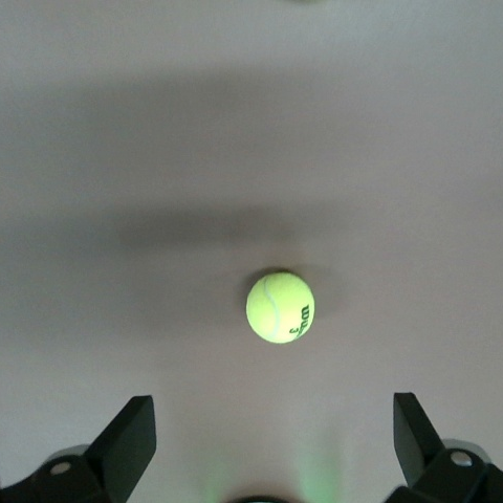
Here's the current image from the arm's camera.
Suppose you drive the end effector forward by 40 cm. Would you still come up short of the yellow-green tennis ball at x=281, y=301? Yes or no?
no

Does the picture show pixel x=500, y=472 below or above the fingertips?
below

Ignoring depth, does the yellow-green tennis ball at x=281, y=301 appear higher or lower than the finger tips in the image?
higher

